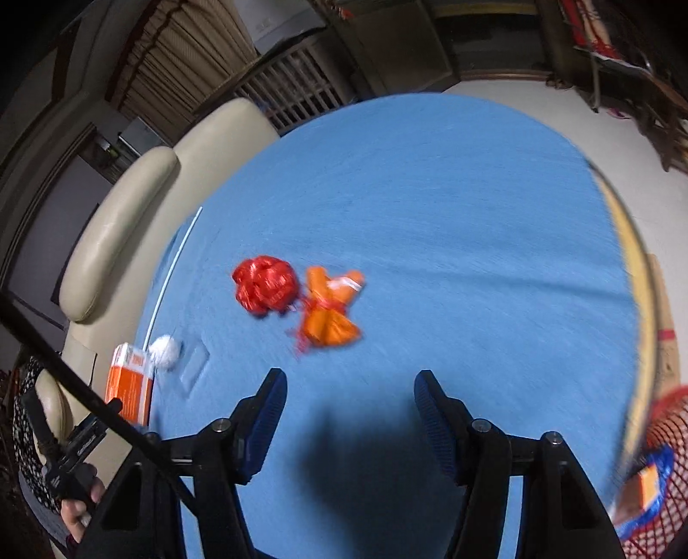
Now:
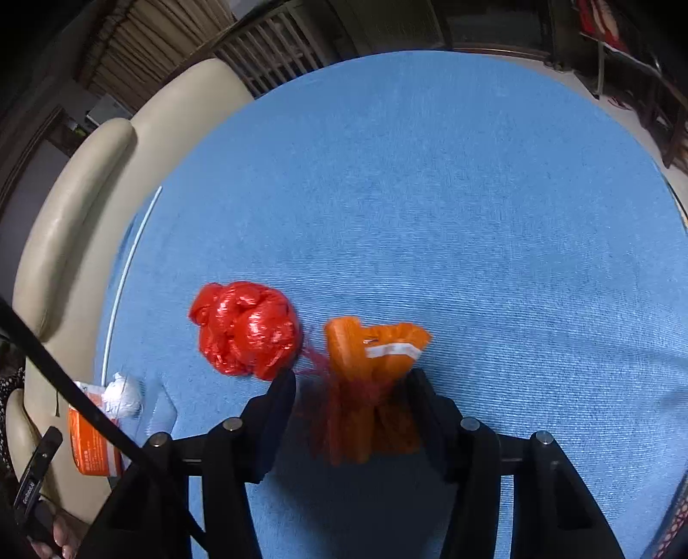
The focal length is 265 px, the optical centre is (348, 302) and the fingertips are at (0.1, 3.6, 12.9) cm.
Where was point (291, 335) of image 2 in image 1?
[291, 282]
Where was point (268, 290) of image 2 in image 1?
[280, 259]
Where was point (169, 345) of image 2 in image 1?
[207, 313]
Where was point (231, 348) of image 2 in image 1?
[256, 292]
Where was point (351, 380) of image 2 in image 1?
[316, 297]
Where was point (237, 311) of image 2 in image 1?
[261, 269]
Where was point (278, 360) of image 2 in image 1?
[284, 296]
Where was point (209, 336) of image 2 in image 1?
[243, 286]
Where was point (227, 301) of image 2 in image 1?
[256, 264]
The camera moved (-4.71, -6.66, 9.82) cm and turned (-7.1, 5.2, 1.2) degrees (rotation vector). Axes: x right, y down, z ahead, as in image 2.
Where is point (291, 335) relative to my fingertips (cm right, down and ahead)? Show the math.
Same point in image 1: (291, 282)
Lens distortion: small
With the camera's turn undone = (291, 282) rotated by (7.1, -5.2, -1.2) degrees = (263, 249)
Disparity in y = 249 - 335 = -86 px
Pixels from centre = 249 - 302 = -53 px
Depth = (focal length * move down - pixels from centre * move ahead) / disparity = (265 * (-6.66) - (-53) * 9.82) / (-86) = (-1764.9 - (-520.46)) / (-86) = -1244.44 / (-86) = 14.5 cm
Right of the camera = (x - centre x) * depth / focal length = (291 - 348) * 14.5 / 265 = -3.1 cm
Down from the camera = (y - centre y) * depth / focal length = (335 - 302) * 14.5 / 265 = 1.8 cm
Offset = (right, down, depth) - fingertips = (-3.1, 1.8, 14.5) - (0.1, 3.6, 12.9) = (-3.2, -1.8, 1.6) cm
Would the fingertips close on that exact spot? no
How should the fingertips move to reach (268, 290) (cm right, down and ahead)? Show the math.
Same point in image 1: (280, 259)
Lens distortion: small
With the camera's turn undone = (280, 259) rotated by (7.1, -5.2, -1.2) degrees = (250, 224)
Disparity in y = 224 - 290 = -66 px
Pixels from centre = 224 - 302 = -78 px
Depth = (focal length * move down - pixels from centre * move ahead) / disparity = (265 * (-6.66) - (-78) * 9.82) / (-66) = (-1764.9 - (-765.96)) / (-66) = -998.94 / (-66) = 15.1 cm
Right of the camera = (x - centre x) * depth / focal length = (268 - 348) * 15.1 / 265 = -4.6 cm
Down from the camera = (y - centre y) * depth / focal length = (290 - 302) * 15.1 / 265 = -0.7 cm
Offset = (right, down, depth) - fingertips = (-4.6, -0.7, 15.1) - (0.1, 3.6, 12.9) = (-4.7, -4.3, 2.2) cm
Would the fingertips close on that exact spot? no
